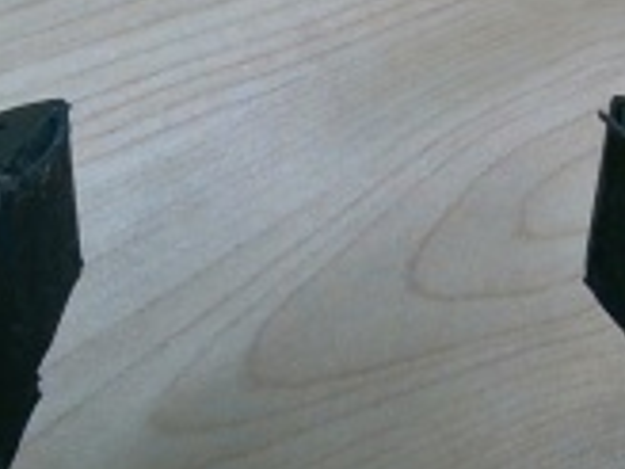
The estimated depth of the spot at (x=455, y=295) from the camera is thirteen centimetres.
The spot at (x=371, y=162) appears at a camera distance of fourteen centimetres.
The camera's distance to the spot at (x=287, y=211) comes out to fourteen centimetres.
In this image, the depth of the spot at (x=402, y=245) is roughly fourteen centimetres.
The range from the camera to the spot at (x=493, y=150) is fifteen centimetres.
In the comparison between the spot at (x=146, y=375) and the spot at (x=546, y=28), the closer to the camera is the spot at (x=146, y=375).
